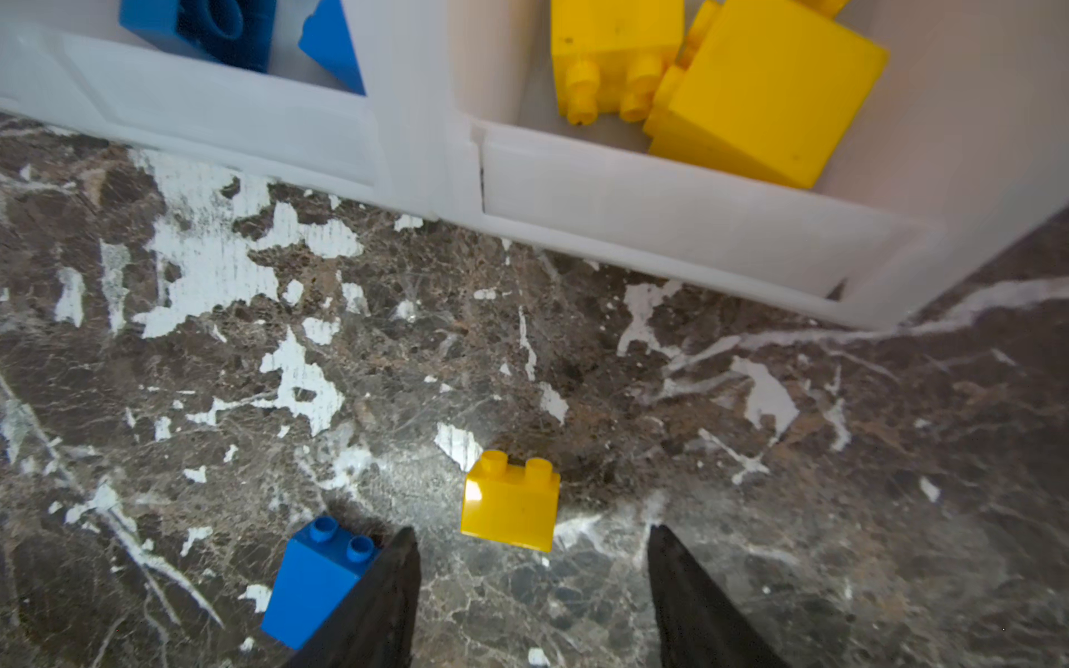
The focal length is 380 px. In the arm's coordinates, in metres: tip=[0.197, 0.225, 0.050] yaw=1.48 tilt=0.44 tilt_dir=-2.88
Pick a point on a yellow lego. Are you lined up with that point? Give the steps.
Yellow lego: at (510, 495)
Spot straight below the gripper: (541, 494)
Gap right in the picture: about -0.010 m
Gap up in the picture: about -0.001 m
Picture right, in the arm's axes = (cos(yaw), sin(yaw)) = (cos(1.48), sin(1.48)) = (0.091, 0.996)
Picture up, in the arm's axes = (-sin(yaw), cos(yaw)) = (-0.996, 0.091)
Move = gap right * picture right + gap up * picture up = -0.010 * (0.091, 0.996) + (-0.001) * (-0.996, 0.091) = (0.000, -0.010) m
Goal = tip + move = (0.197, 0.225) + (0.000, -0.010) = (0.197, 0.215) m
Length of the move = sqrt(0.000^2 + (-0.010)^2) = 0.010 m
Lined up (within 0.02 m)? 0.010 < 0.02, so yes
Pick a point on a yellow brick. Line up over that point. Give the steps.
Yellow brick: at (751, 114)
Spot straight below the gripper: (541, 494)
Gap right in the picture: about 0.052 m
Gap up in the picture: about 0.099 m
Picture right, in the arm's axes = (cos(yaw), sin(yaw)) = (cos(1.48), sin(1.48)) = (0.091, 0.996)
Picture up, in the arm's axes = (-sin(yaw), cos(yaw)) = (-0.996, 0.091)
Move = gap right * picture right + gap up * picture up = 0.052 * (0.091, 0.996) + 0.099 * (-0.996, 0.091) = (-0.094, 0.061) m
Goal = tip + move = (0.197, 0.225) + (-0.094, 0.061) = (0.103, 0.286) m
Length of the move = sqrt((-0.094)^2 + 0.061^2) = 0.112 m
Lined up before the move (within 0.02 m)? 0.112 >= 0.02, so no
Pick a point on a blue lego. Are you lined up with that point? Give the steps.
Blue lego: at (328, 558)
Spot straight below the gripper: (541, 494)
Gap right in the picture: about -0.077 m
Gap up in the picture: about -0.027 m
Picture right, in the arm's axes = (cos(yaw), sin(yaw)) = (cos(1.48), sin(1.48)) = (0.091, 0.996)
Picture up, in the arm's axes = (-sin(yaw), cos(yaw)) = (-0.996, 0.091)
Move = gap right * picture right + gap up * picture up = -0.077 * (0.091, 0.996) + (-0.027) * (-0.996, 0.091) = (0.020, -0.079) m
Goal = tip + move = (0.197, 0.225) + (0.020, -0.079) = (0.217, 0.146) m
Length of the move = sqrt(0.020^2 + (-0.079)^2) = 0.081 m
Lined up (within 0.02 m)? 0.081 >= 0.02, so no
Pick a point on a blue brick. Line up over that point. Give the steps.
Blue brick: at (324, 43)
Spot straight below the gripper: (541, 494)
Gap right in the picture: about -0.067 m
Gap up in the picture: about 0.134 m
Picture right, in the arm's axes = (cos(yaw), sin(yaw)) = (cos(1.48), sin(1.48)) = (0.091, 0.996)
Picture up, in the arm's axes = (-sin(yaw), cos(yaw)) = (-0.996, 0.091)
Move = gap right * picture right + gap up * picture up = -0.067 * (0.091, 0.996) + 0.134 * (-0.996, 0.091) = (-0.140, -0.055) m
Goal = tip + move = (0.197, 0.225) + (-0.140, -0.055) = (0.057, 0.170) m
Length of the move = sqrt((-0.140)^2 + (-0.055)^2) = 0.150 m
Lined up before the move (within 0.02 m)? 0.150 >= 0.02, so no
